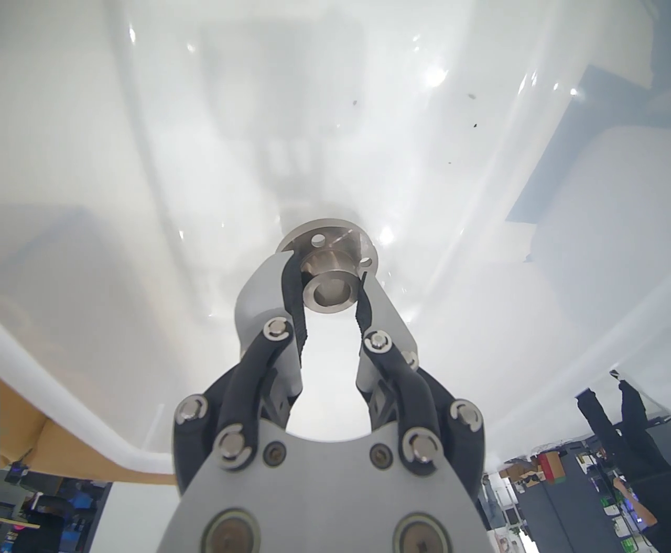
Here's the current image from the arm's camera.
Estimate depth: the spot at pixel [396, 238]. 0.155 meters
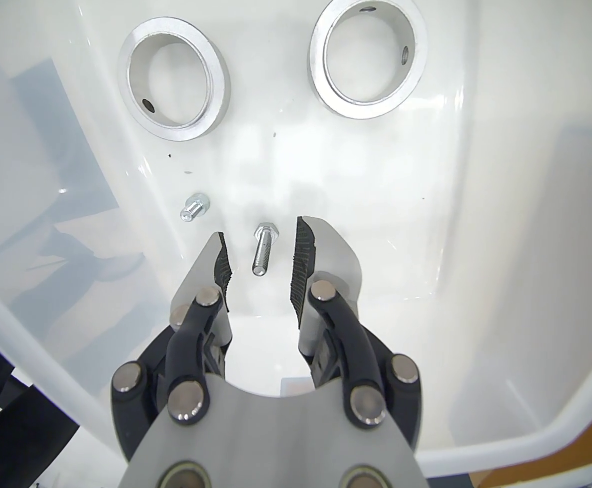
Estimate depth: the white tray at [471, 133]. 0.125 meters
